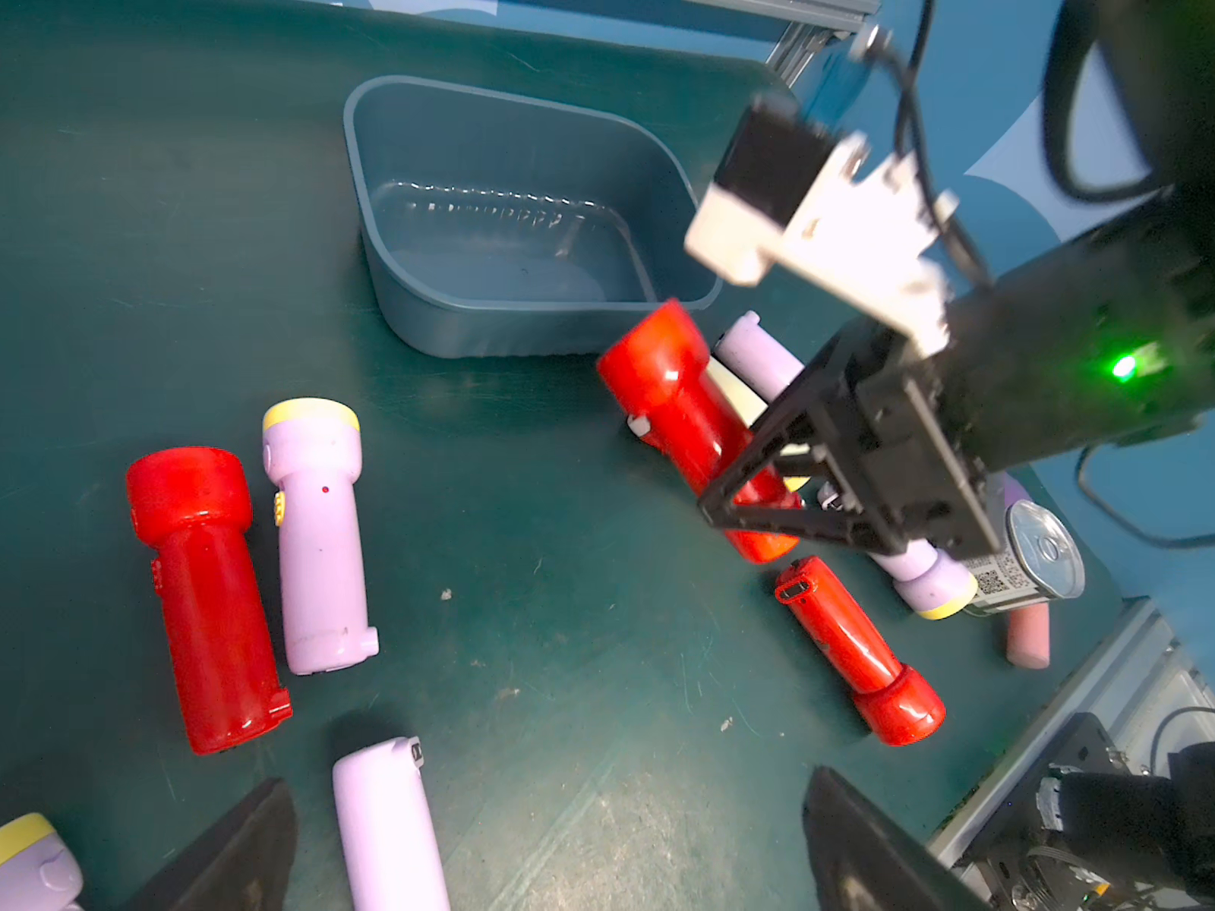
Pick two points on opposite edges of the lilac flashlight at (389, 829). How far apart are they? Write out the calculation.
Physical size ≈ 3.6 cm
Edge pixels: (341, 839), (432, 822)
Size in pixels = sqrt((432 - 341)^2 + (839 - 822)^2) = 93 px
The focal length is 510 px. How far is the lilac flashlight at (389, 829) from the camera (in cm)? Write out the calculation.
Depth = focal length * physical size / size in pixels = 510 * 3.6 / 93 = 19.7 cm
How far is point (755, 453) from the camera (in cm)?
20.3
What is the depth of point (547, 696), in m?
0.275
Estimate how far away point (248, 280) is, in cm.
29.4
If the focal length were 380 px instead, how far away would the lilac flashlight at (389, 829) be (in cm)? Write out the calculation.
Depth = focal length * physical size / size in pixels = 380 * 3.6 / 93 = 14.7 cm
